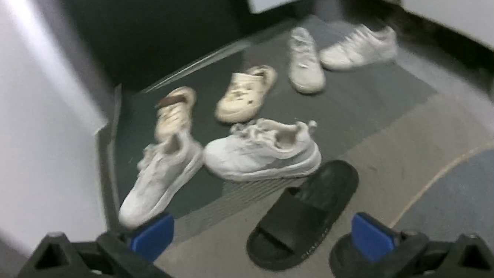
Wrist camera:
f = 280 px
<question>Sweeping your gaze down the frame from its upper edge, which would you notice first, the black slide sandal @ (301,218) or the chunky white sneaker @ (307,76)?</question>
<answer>the chunky white sneaker</answer>
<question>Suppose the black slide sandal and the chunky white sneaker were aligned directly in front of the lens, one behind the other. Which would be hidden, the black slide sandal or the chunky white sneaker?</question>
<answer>the chunky white sneaker</answer>
